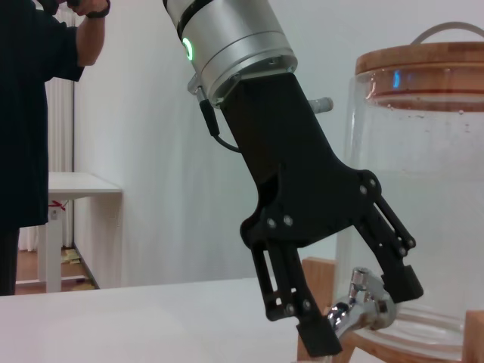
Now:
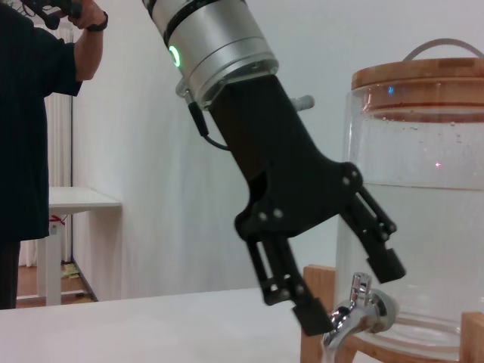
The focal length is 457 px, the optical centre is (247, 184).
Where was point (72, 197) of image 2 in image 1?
[72, 183]
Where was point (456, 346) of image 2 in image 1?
[458, 345]
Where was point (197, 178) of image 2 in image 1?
[198, 165]
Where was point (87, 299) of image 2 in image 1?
[87, 285]
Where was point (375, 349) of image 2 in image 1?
[375, 347]
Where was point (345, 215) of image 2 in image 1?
moved
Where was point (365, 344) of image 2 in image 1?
[364, 341]
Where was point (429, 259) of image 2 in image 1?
[433, 254]
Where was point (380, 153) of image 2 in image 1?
[383, 142]
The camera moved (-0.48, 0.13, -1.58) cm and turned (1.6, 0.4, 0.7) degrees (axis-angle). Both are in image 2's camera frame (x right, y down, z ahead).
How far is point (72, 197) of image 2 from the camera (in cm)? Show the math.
Match in image 1: (72, 183)
Lens distortion: small
With the camera's turn undone = (72, 183) rotated by (-1.6, -0.4, -0.7) degrees = (68, 198)
Shift in x = 68 - 72 = -4 px, too small to triangulate
Estimated depth ≈ 184.0 cm
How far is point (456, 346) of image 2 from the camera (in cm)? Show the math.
Match in image 1: (458, 345)
Lens distortion: small
With the camera's turn undone = (458, 345) rotated by (-1.6, -0.4, -0.7) degrees = (458, 356)
Shift in y = 356 - 346 = 10 px
Pixels from centre = 356 - 184 = 172 px
Depth = (focal length * move down - pixels from centre * move ahead) / shift = (457 * 0.13 - 172 * (-1.58)) / 10 = (59.41 - (-271.76)) / 10 = 331.17 / 10 = 33.1 cm
